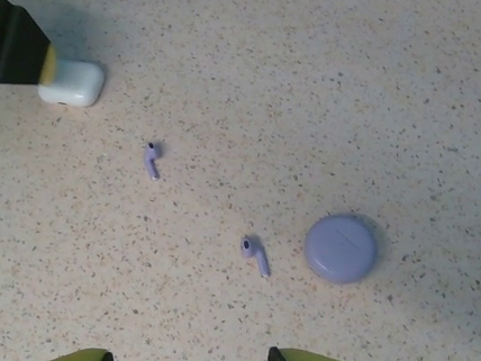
**Question:** From this photo, how wide is the lavender disc? Tell me briefly.
**Answer:** That'd be about 49 millimeters.

**Question:** Tell me the distance from the viewpoint to the lavender disc. Tell me briefly.
**Answer:** That's 302 millimeters.

**Question:** Estimate depth: the table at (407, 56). Tell me briefly.
**Answer:** It's about 373 millimeters away.

